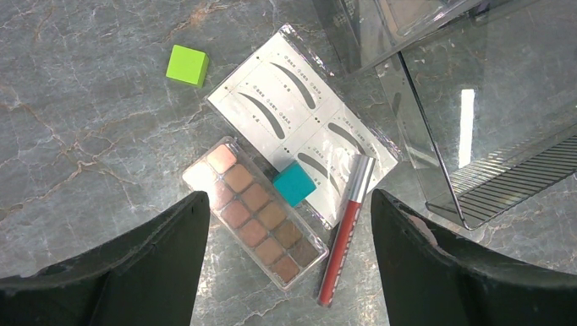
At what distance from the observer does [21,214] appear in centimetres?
28.8

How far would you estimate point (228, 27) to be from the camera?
0.296 m

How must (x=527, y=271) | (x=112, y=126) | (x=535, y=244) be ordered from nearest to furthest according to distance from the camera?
(x=527, y=271)
(x=112, y=126)
(x=535, y=244)

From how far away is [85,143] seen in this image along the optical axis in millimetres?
290

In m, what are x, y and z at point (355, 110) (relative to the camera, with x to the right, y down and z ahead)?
(0.058, -0.045, 0.311)

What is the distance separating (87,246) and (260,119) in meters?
0.172

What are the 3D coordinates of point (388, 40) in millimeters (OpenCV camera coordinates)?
(59, -72, 212)

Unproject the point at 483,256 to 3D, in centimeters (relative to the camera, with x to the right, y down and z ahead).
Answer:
(4.4, 2.1, 8.2)

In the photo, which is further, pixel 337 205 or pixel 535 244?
pixel 535 244

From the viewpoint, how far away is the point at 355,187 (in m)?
0.306

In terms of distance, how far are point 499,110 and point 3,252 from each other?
1.419ft

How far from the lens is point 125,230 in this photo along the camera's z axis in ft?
0.976

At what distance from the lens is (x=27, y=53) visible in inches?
11.09

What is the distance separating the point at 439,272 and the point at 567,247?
353mm

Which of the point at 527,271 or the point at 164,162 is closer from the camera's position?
the point at 527,271

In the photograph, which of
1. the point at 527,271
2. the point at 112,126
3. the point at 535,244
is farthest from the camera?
the point at 535,244

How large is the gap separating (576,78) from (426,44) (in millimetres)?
150

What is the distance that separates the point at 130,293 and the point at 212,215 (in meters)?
0.228

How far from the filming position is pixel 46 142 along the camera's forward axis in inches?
11.30

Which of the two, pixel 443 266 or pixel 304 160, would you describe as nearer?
pixel 443 266

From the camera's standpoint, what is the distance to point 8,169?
28.5cm

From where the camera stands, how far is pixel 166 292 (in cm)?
9.9

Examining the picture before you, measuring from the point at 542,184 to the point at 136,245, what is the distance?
0.247 meters
